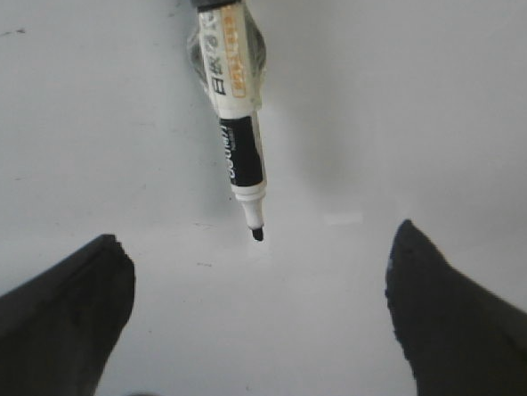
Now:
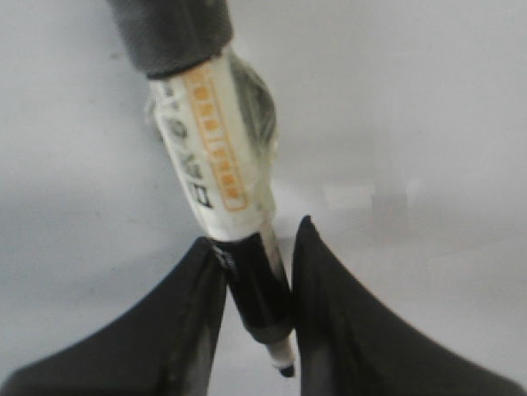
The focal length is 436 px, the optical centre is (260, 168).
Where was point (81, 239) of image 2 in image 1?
[141, 144]
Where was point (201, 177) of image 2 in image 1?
[221, 73]
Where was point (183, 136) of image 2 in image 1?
[215, 45]
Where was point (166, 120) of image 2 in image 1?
[206, 37]
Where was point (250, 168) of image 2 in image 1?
[252, 72]
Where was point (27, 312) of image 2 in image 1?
[100, 203]
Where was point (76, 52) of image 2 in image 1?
[149, 12]
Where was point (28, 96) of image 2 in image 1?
[118, 40]
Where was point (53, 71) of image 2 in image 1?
[135, 24]
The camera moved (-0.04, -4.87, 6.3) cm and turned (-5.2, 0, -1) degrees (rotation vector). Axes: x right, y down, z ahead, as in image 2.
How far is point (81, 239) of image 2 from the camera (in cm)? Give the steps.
Match in image 1: (141, 144)
Lens distortion: small
Corrected for the turn = (141, 144) rotated by (5.2, 0, 1) degrees = (141, 102)
Disparity in y = 102 - 239 = -137 px
Pixels from centre = 102 - 168 = -66 px
Depth = (focal length × move down - pixels from centre × move ahead) / disparity = (436 × (-4.87) - (-66) × 6.3) / (-137) = (-2123.32 - (-415.8)) / (-137) = -1707.52 / (-137) = 12.5 cm
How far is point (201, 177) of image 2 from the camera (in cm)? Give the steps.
Match in image 1: (221, 73)
Lens distortion: small
Corrected for the turn = (221, 73) rotated by (5.2, 0, 1) degrees = (222, 30)
Disparity in y = 30 - 177 = -147 px
Pixels from centre = 30 - 168 = -138 px
Depth = (focal length × move down - pixels from centre × move ahead) / disparity = (436 × (-4.87) - (-138) × 6.3) / (-147) = (-2123.32 - (-869.4)) / (-147) = -1253.92 / (-147) = 8.5 cm
